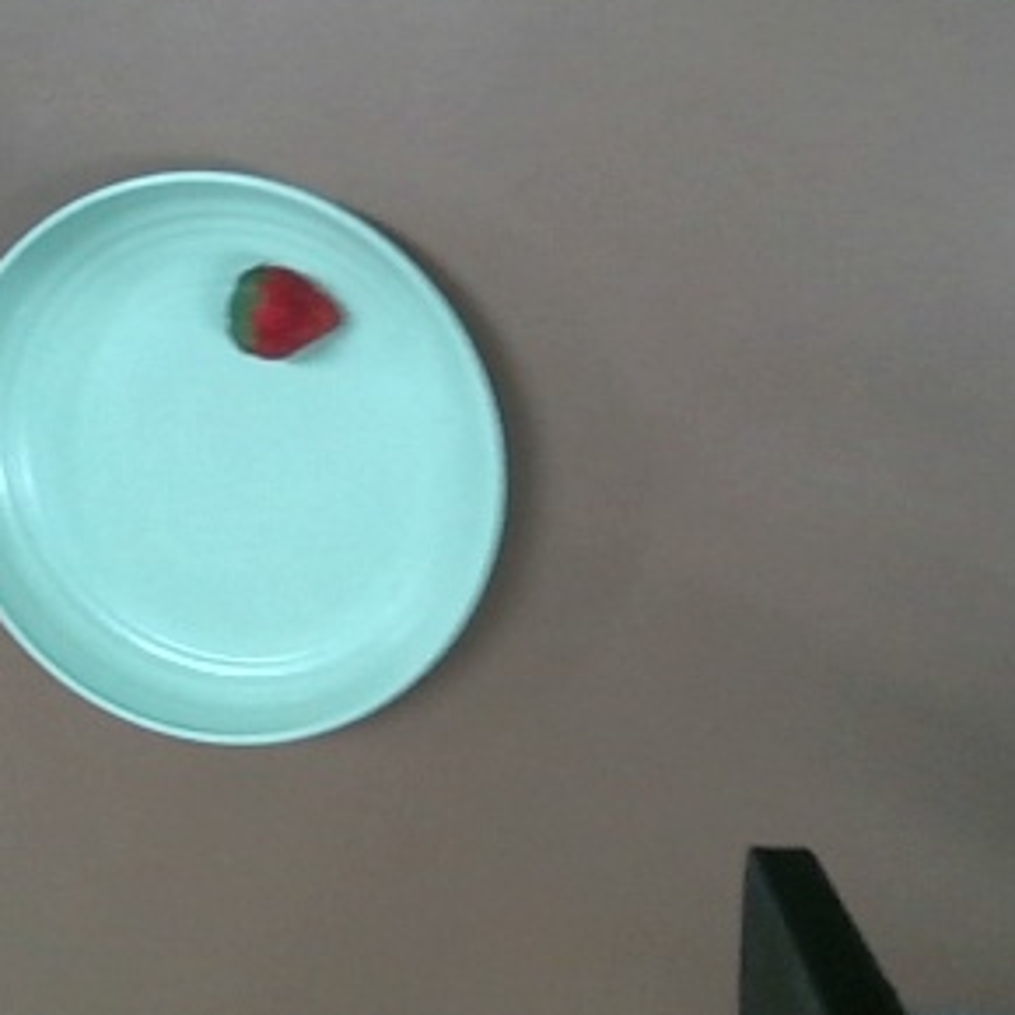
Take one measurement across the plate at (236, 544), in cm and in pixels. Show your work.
Real span ~ 19.8 cm
Edge pixels: (222, 173), (222, 740)
Apparent span = 740 - 173 = 567 px
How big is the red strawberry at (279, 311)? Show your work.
Real span ~ 3.1 cm
Edge pixels: (243, 348), (310, 281)
Apparent span = sqrt((310 - 243)**2 + (348 - 281)**2) = 95 px
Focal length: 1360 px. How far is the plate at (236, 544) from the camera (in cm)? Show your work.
Depth = focal length * real span / apparent span = 1360 * 19.8 / 567 = 47.5 cm
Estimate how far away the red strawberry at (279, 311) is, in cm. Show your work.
Depth = focal length * real span / apparent span = 1360 * 3.1 / 95 = 44.4 cm
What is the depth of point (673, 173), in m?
0.44
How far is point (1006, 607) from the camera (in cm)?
44.6
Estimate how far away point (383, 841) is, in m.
0.50
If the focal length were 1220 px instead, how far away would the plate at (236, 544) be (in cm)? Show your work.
Depth = focal length * real span / apparent span = 1220 * 19.8 / 567 = 42.6 cm
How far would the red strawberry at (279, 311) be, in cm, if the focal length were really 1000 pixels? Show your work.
Depth = focal length * real span / apparent span = 1000 * 3.1 / 95 = 32.6 cm
